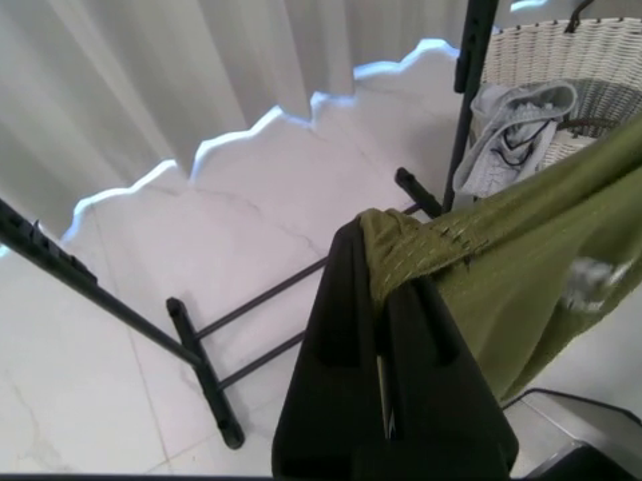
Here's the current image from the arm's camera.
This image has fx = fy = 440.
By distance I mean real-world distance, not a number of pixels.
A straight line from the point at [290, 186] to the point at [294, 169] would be 0.07 m long.
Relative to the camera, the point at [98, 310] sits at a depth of 1.15 m.
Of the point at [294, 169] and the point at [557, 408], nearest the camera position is the point at [557, 408].
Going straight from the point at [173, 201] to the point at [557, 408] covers 1.12 m.
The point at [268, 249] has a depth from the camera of 1.19 m.
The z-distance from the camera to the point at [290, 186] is 1.29 m.
